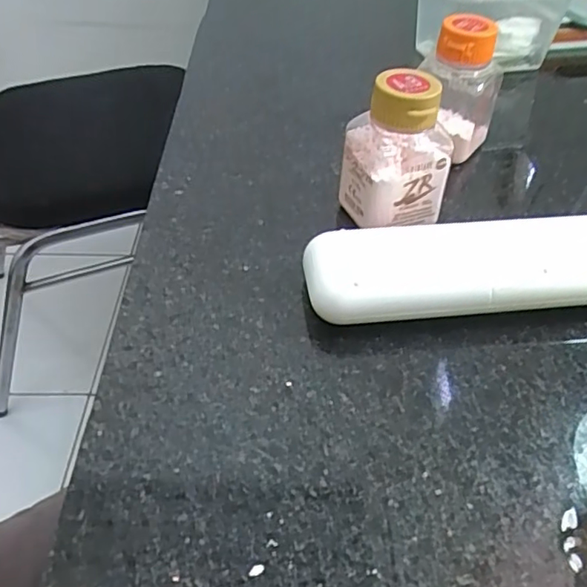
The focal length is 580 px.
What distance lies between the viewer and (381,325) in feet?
0.791

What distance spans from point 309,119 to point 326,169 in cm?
6.2

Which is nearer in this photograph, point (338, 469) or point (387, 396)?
point (338, 469)

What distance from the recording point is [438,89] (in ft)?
0.803

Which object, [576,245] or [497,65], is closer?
[576,245]

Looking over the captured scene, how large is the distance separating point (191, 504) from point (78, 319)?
1.241 meters

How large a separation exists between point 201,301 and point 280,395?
2.34 inches

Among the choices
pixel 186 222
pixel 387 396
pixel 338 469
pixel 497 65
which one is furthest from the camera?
pixel 497 65

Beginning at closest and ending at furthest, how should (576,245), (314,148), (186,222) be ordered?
(576,245), (186,222), (314,148)

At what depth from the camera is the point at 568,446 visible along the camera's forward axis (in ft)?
0.676

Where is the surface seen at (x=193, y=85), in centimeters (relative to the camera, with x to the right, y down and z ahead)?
(-6.9, -14.4, 40.0)

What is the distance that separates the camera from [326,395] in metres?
0.220

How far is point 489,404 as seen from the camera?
8.57 inches

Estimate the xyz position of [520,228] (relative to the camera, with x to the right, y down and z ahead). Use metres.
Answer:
(0.101, -0.029, 0.256)

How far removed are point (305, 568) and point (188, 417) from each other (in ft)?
0.216

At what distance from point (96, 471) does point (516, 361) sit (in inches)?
6.37

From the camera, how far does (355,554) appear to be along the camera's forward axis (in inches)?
7.05

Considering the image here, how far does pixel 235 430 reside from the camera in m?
0.208

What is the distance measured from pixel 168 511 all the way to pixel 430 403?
0.100m

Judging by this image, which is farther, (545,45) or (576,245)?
(545,45)

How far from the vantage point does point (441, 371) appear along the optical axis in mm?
227

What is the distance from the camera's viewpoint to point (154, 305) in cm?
24.9

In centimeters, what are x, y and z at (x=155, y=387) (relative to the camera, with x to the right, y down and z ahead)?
(-5.1, 3.5, 22.0)
